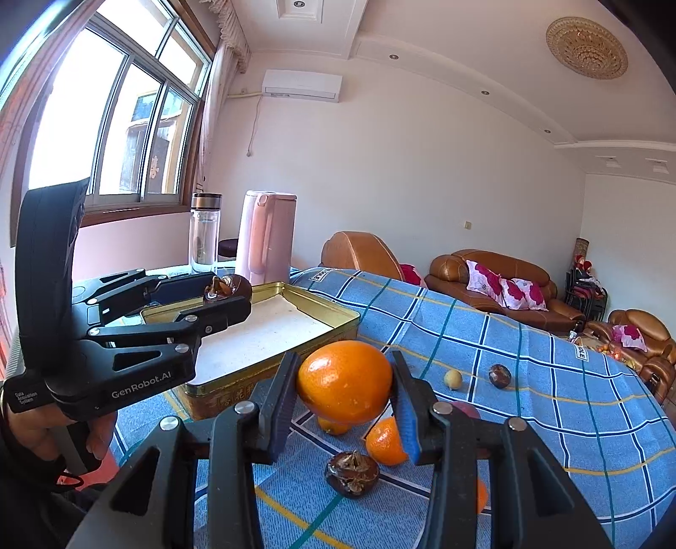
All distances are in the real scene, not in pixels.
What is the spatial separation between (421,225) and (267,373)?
2.744m

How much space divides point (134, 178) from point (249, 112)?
1.467 m

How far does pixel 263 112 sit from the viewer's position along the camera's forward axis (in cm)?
213.3

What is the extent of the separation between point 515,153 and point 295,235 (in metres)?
3.040

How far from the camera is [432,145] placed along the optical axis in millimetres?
2421

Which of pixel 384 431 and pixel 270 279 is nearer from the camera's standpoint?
pixel 384 431

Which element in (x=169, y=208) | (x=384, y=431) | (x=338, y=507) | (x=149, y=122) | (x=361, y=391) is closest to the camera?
(x=361, y=391)

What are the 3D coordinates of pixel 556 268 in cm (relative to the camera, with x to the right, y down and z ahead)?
(335.6, -34.7, 300.8)

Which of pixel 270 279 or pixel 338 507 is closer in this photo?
pixel 338 507

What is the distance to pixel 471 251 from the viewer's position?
104.75 inches

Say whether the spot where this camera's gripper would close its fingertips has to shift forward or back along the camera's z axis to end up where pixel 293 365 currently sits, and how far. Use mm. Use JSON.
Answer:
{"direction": "back", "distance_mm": 28}

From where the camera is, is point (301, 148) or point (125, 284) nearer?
point (125, 284)

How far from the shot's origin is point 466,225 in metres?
2.732

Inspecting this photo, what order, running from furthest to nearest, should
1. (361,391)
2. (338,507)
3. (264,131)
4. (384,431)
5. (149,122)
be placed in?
(264,131), (149,122), (384,431), (338,507), (361,391)

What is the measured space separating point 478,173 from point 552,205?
1506 mm

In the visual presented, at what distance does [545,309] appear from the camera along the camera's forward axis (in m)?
2.353

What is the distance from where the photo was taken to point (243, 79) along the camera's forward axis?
1.922 metres

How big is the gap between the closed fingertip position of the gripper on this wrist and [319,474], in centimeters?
13.0

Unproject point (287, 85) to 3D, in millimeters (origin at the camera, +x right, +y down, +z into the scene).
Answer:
(-536, -2044, 1934)

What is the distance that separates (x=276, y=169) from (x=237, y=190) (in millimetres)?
454

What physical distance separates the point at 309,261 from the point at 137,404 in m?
2.556

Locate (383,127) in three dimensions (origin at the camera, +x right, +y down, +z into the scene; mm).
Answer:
(445, -1725, 2318)

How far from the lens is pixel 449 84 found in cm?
214.2

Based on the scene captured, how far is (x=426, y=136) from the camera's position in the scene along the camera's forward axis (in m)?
2.384

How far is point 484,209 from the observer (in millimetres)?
2689

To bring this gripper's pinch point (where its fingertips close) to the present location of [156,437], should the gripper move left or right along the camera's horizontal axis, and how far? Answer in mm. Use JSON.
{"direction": "left", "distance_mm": 55}

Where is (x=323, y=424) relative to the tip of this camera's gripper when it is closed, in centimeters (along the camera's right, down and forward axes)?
(-1.7, 8.9, 9.3)
